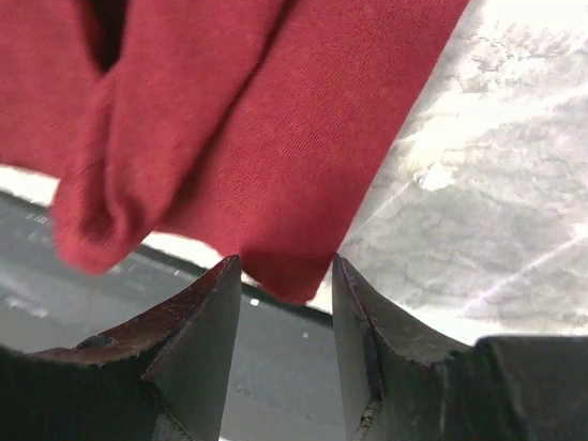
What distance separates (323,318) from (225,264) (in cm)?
6.4

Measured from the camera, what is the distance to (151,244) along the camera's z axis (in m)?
0.183

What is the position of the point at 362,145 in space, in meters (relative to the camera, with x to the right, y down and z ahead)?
(0.021, -0.023, 0.127)

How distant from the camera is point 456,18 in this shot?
104mm

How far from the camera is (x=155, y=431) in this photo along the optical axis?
6.6 centimetres

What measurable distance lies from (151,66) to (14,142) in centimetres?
8.2

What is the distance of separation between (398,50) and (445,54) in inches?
0.55

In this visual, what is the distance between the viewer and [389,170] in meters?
0.136

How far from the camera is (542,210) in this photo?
0.425 ft

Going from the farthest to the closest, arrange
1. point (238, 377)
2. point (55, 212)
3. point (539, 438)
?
point (238, 377) > point (55, 212) > point (539, 438)

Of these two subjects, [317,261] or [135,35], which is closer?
[135,35]

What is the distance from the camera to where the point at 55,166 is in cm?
16.2

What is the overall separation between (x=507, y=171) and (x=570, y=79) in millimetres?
30

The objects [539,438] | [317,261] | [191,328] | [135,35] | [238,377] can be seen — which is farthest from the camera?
[238,377]

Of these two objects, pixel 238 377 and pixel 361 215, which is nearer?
pixel 361 215

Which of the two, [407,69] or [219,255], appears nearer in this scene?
[407,69]

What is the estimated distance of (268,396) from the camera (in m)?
0.212

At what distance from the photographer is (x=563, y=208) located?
0.127 metres

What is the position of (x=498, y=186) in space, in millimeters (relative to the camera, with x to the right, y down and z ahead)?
(64, -11, 129)

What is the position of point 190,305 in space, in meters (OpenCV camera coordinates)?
(-0.024, 0.020, 0.098)

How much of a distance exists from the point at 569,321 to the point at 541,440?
0.146m

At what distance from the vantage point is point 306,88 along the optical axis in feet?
0.389
